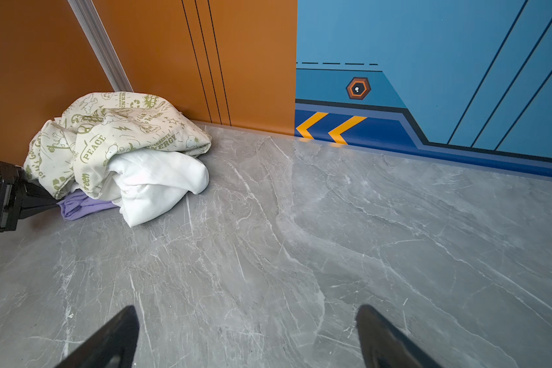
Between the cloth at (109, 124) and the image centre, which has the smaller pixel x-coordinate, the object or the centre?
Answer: the object
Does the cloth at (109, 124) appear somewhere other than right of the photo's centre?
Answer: yes
